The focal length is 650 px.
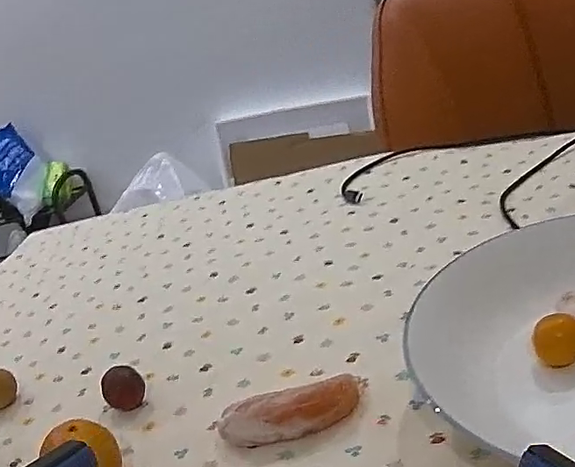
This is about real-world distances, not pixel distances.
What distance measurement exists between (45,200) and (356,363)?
5.860 ft

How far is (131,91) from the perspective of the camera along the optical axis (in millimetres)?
1934

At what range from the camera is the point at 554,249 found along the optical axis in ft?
1.129

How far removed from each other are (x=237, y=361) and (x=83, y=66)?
5.792 feet

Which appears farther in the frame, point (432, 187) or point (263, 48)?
point (263, 48)

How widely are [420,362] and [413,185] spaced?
0.302 m

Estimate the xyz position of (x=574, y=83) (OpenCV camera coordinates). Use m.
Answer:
(0.349, -0.189, 0.738)

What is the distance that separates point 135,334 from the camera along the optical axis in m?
0.437

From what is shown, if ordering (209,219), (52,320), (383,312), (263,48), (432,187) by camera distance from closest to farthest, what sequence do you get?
(383,312) → (52,320) → (432,187) → (209,219) → (263,48)

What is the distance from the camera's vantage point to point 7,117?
2.044m

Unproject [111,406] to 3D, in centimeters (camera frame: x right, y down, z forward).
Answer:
(-10.0, 9.6, 35.2)

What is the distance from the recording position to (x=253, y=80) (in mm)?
1855

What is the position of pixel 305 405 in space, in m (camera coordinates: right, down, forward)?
(0.008, 0.079, 0.295)

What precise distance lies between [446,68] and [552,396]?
50.0cm

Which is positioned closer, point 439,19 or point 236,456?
point 236,456

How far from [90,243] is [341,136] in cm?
125.8

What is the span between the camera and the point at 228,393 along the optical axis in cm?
34.9

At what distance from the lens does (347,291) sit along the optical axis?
1.367 feet

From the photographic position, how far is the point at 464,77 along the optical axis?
2.318 ft

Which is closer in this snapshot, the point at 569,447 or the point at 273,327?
the point at 569,447

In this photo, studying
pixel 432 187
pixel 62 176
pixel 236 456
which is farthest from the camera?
pixel 62 176

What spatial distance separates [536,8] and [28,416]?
0.712 metres

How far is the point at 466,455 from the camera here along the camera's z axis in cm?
26.2
